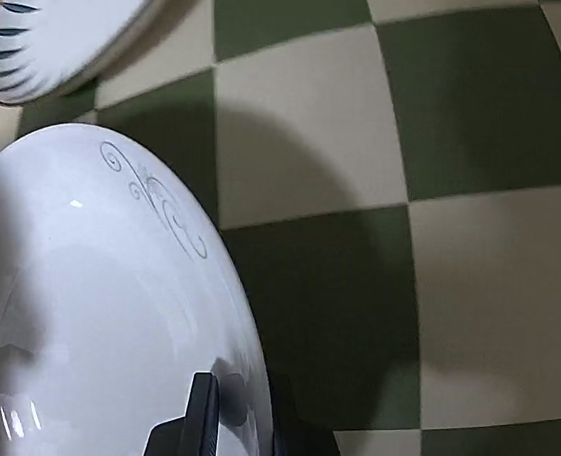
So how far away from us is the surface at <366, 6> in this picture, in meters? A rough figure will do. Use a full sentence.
The z-distance from the camera to the surface at <366, 6> is 0.18 m.
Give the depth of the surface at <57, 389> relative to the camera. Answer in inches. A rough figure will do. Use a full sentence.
Measured from the camera, the surface at <57, 389> is 7 in away.
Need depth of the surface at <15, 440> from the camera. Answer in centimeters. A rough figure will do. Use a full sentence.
Seen from the camera, the surface at <15, 440> lies at a depth of 17 cm.
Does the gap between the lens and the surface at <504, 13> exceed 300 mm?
No
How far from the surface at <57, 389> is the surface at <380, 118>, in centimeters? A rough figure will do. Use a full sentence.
In the real scene, the surface at <380, 118> and the surface at <57, 389> are separated by 18 cm, point to point.
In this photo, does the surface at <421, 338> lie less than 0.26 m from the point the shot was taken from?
Yes
